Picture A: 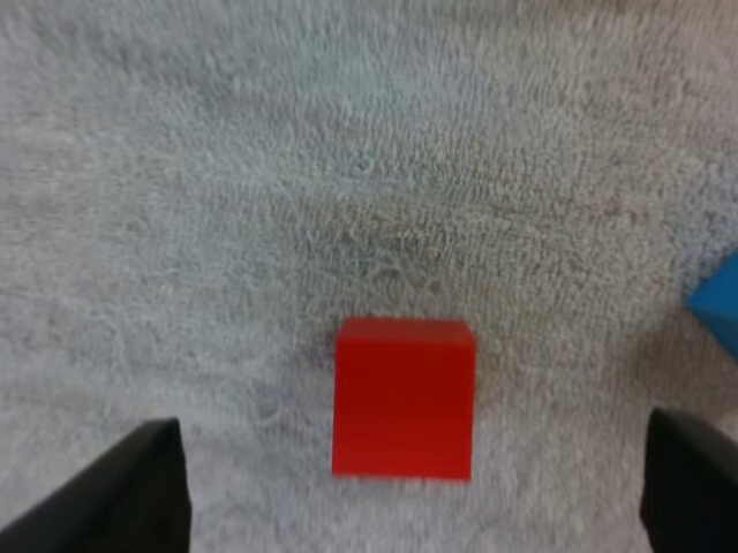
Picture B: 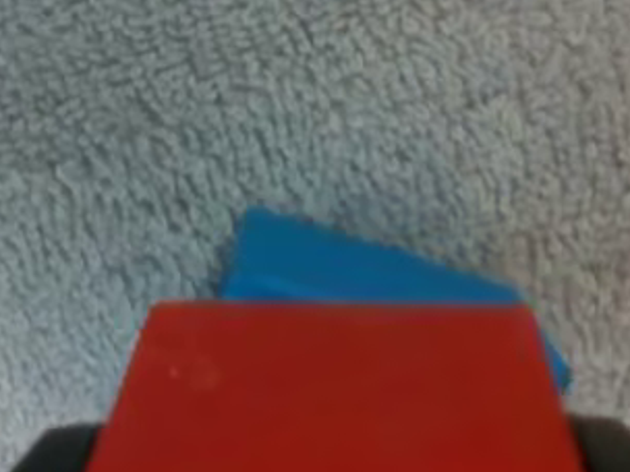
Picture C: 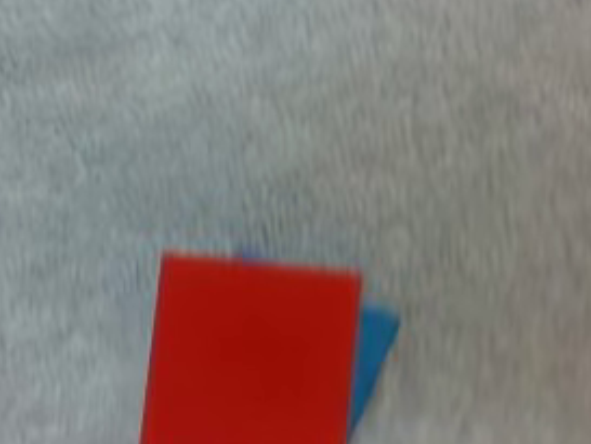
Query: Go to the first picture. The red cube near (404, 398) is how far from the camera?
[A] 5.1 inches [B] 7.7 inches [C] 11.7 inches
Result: B
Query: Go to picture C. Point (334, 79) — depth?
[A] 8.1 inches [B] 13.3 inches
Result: B
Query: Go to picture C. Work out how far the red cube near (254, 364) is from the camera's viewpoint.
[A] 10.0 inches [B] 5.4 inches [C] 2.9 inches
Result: A
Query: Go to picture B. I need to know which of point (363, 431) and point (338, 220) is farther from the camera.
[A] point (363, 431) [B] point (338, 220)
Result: B
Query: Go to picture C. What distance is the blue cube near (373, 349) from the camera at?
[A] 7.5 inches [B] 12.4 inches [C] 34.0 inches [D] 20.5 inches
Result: B
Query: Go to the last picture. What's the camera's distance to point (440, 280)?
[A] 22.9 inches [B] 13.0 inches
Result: B
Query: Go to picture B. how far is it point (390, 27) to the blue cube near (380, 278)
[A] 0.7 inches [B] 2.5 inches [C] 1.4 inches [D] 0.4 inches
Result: C
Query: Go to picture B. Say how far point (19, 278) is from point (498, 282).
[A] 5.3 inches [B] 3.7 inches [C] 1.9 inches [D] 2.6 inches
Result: D
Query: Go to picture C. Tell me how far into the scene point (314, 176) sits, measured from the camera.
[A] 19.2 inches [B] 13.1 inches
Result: B
